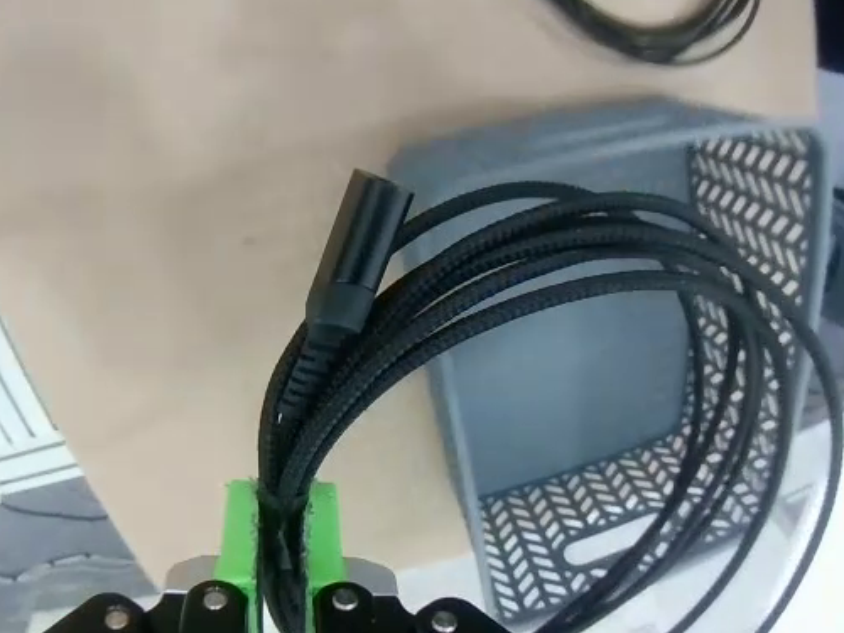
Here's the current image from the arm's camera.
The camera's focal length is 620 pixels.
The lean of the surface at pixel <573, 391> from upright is 90°.
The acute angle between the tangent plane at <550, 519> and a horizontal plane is 87°.
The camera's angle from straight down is 29°.
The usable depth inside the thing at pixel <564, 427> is 12.3 centimeters.
